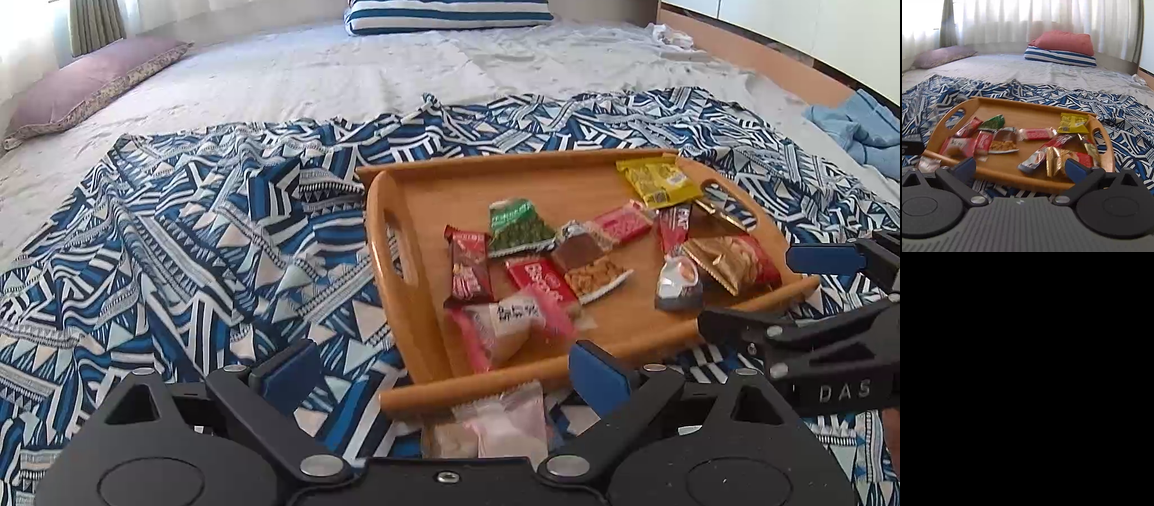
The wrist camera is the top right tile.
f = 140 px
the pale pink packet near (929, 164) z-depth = 19 centimetres
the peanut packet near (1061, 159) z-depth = 21 centimetres
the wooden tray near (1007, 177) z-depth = 20 centimetres
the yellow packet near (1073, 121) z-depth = 34 centimetres
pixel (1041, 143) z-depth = 29 centimetres
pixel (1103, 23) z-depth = 110 centimetres
